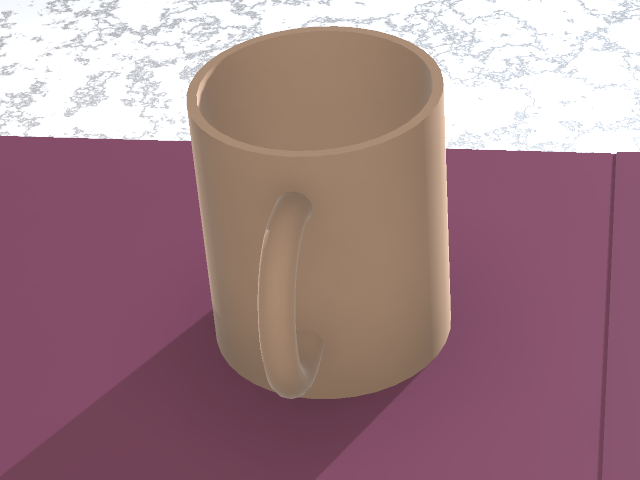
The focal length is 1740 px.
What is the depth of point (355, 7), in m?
3.61
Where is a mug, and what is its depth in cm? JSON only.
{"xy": [324, 206], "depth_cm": 47.7}
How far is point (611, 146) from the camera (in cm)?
311.0
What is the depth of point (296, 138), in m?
0.55
